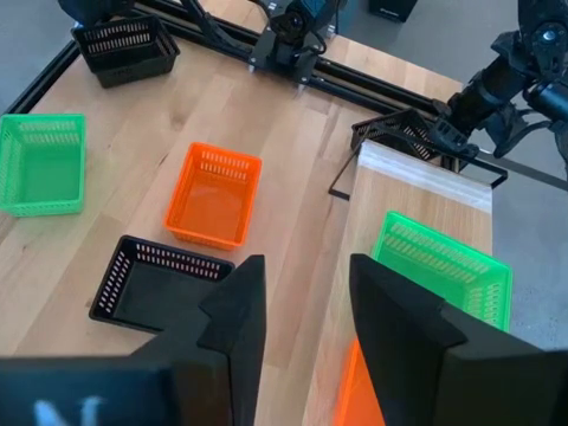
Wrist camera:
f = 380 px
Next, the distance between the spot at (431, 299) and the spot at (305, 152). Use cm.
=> 64 cm
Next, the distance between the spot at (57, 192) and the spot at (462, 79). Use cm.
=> 238 cm
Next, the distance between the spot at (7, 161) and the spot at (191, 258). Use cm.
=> 30 cm
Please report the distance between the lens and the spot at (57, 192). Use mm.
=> 556 mm
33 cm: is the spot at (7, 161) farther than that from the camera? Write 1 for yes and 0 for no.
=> 1
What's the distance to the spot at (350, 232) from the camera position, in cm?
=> 47 cm
